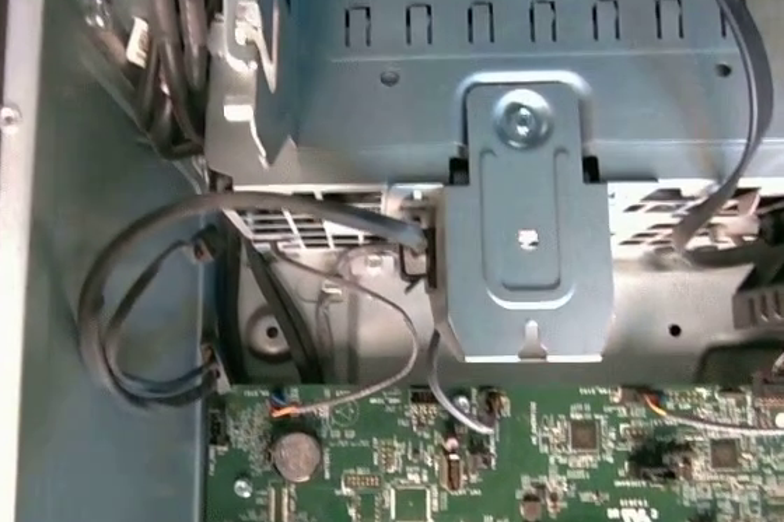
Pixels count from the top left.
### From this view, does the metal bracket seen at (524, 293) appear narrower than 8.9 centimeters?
Yes

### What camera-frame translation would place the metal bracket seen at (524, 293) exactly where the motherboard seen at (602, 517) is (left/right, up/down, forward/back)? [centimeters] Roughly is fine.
right by 6, then down by 9, then forward by 7

